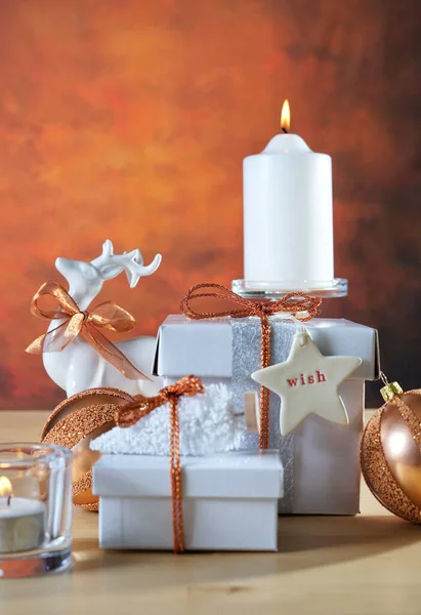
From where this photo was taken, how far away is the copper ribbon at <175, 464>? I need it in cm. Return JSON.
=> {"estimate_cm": 80.7}
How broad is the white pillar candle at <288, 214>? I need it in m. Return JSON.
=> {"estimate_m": 0.062}
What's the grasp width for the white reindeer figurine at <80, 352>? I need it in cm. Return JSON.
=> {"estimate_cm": 12.0}
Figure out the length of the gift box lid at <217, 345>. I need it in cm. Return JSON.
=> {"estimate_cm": 15.2}
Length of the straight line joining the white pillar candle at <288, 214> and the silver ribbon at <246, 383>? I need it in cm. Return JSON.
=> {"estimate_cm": 12.6}
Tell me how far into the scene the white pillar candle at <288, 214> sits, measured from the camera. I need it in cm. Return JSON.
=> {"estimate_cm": 92.3}
